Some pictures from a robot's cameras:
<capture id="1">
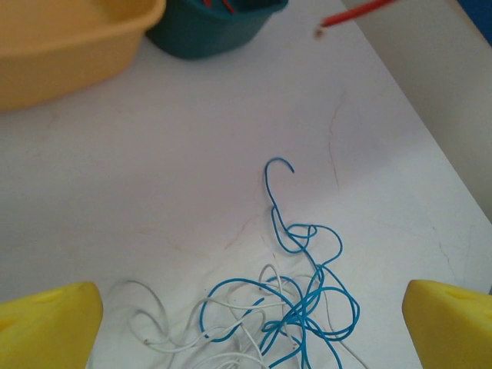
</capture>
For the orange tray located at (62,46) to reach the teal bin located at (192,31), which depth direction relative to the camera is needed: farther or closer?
farther
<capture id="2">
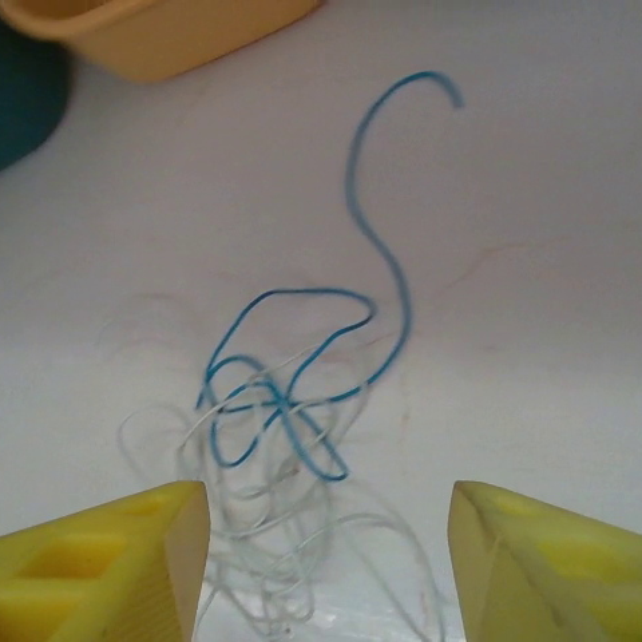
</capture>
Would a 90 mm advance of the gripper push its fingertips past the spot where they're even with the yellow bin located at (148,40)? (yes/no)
No.
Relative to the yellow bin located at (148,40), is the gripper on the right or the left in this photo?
right
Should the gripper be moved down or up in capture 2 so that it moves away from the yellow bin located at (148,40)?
down
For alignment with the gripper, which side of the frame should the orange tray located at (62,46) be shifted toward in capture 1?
right
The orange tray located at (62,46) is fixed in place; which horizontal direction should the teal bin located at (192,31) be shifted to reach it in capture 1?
left
